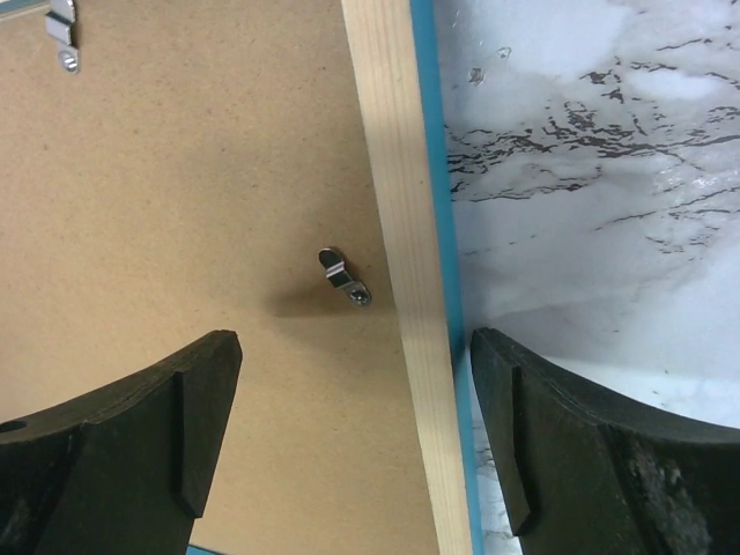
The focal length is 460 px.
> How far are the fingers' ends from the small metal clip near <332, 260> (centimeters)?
2.7 centimetres
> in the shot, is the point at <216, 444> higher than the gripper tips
no
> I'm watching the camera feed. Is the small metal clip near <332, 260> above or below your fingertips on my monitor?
above
